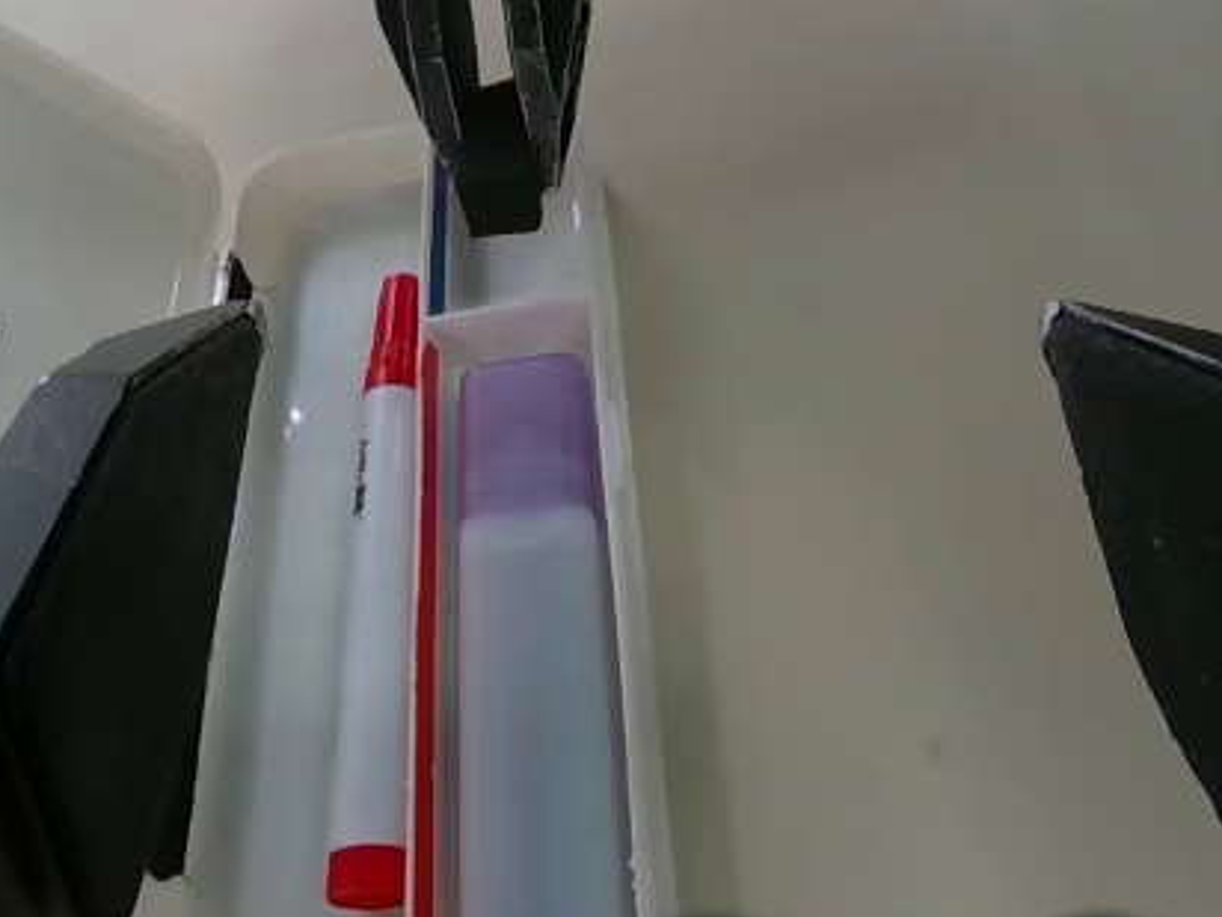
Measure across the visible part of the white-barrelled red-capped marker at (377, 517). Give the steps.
Actual size ≈ 12.3 cm
Edges: (365, 910), (385, 284)
Size in the image = sqrt((385 - 365)^2 + (910 - 284)^2) = 626 px
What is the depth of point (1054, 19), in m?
0.279
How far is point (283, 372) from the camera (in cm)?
26.1
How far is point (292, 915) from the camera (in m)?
0.192
